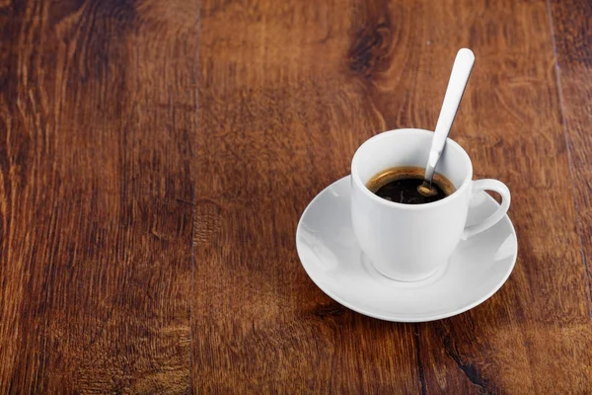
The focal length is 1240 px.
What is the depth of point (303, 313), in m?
0.720
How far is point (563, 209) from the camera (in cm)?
76.1
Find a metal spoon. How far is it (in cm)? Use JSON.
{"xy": [447, 116], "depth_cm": 68.5}
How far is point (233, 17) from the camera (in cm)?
90.5
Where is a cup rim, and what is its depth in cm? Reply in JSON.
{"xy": [405, 205], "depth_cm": 66.3}
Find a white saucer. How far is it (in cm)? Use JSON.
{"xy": [391, 294], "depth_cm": 70.5}
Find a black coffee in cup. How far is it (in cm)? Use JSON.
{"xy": [408, 186], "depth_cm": 71.7}
